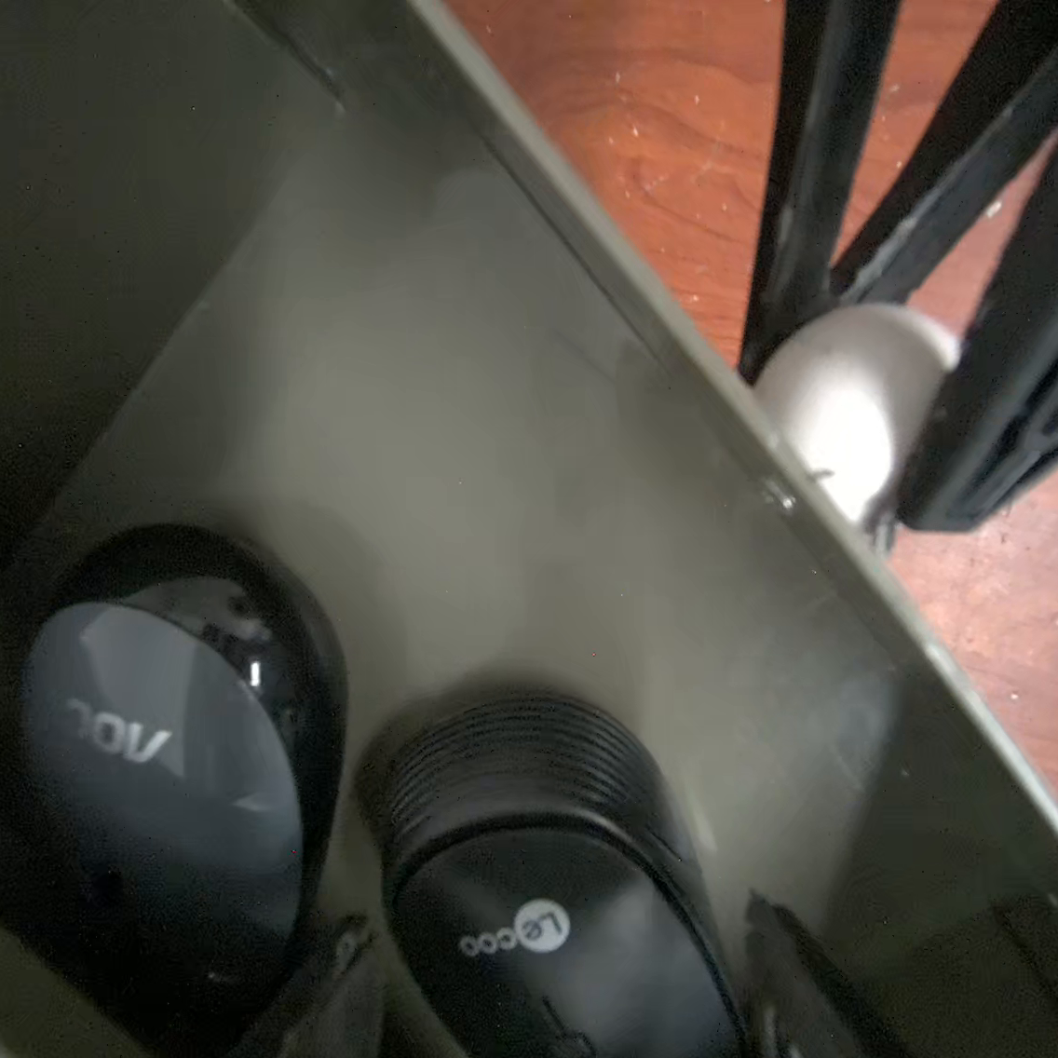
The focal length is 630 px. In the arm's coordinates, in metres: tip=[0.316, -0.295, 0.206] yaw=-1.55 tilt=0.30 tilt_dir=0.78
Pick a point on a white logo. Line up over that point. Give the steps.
White logo: pixel (115, 735)
Where the gripper would land: (582, 888)
Error right in the picture ≈ -0.077 m
Error up in the picture ≈ 0.024 m
Picture right, in the arm's axes = (cos(yaw), sin(yaw)) = (cos(-1.55), sin(-1.55)) = (0.021, -1.000)
Picture up, in the arm's axes = (-sin(yaw), cos(yaw)) = (1.000, 0.021)
Move = error right × picture right + error up × picture up = -0.077 × (0.021, -1.000) + 0.024 × (1.000, 0.021) = (0.022, 0.078) m
Goal = tip + move = (0.316, -0.295) + (0.022, 0.078) = (0.338, -0.217) m
Length of the move = √(0.022² + 0.078²) = 0.081 m
Lined up before the move (within 0.02 m)? 0.081 ≥ 0.02, so no
